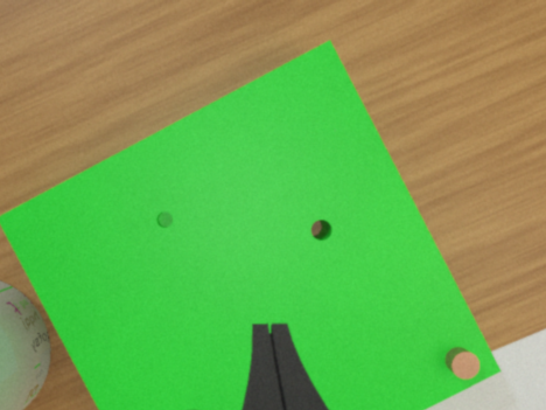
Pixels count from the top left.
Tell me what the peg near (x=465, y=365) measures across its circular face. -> 0.012 m
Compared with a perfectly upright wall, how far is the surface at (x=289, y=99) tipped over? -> 90°
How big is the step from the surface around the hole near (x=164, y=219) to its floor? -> 0.005 m
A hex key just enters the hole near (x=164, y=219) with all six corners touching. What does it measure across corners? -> 0.007 m
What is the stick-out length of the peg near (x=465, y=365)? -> 0.006 m
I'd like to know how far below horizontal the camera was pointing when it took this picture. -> 86°
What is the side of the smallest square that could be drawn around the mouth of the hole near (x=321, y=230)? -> 0.009 m
